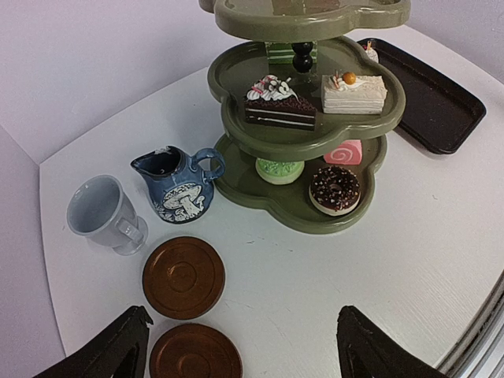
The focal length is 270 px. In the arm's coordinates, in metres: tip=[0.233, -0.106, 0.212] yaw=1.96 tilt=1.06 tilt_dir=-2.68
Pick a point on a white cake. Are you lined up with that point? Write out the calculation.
White cake: pixel (363, 98)
Where the gripper would land if lowered vertically: (269, 340)
Error right in the picture ≈ 0.110 m
Error up in the picture ≈ 0.197 m
Picture right, in the arm's axes = (cos(yaw), sin(yaw)) = (cos(1.96), sin(1.96)) = (-0.379, 0.925)
Picture up, in the arm's axes = (-sin(yaw), cos(yaw)) = (-0.925, -0.379)
Move = error right × picture right + error up × picture up = 0.110 × (-0.379, 0.925) + 0.197 × (-0.925, -0.379) = (-0.224, 0.027) m
Target = tip + move = (0.233, -0.106) + (-0.224, 0.027) = (0.009, -0.079) m
Distance to move = √((-0.224)² + 0.027²) = 0.226 m
Lined up (within 0.02 m)? 0.226 ≥ 0.02, so no
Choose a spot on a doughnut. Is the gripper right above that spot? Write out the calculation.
Doughnut: pixel (335, 188)
Where the gripper would land if lowered vertically: (269, 340)
Error right in the picture ≈ 0.093 m
Error up in the picture ≈ 0.176 m
Picture right, in the arm's axes = (cos(yaw), sin(yaw)) = (cos(1.96), sin(1.96)) = (-0.379, 0.925)
Picture up, in the arm's axes = (-sin(yaw), cos(yaw)) = (-0.925, -0.379)
Move = error right × picture right + error up × picture up = 0.093 × (-0.379, 0.925) + 0.176 × (-0.925, -0.379) = (-0.198, 0.019) m
Target = tip + move = (0.233, -0.106) + (-0.198, 0.019) = (0.035, -0.087) m
Distance to move = √((-0.198)² + 0.019²) = 0.199 m
Lined up (within 0.02 m)? 0.199 ≥ 0.02, so no
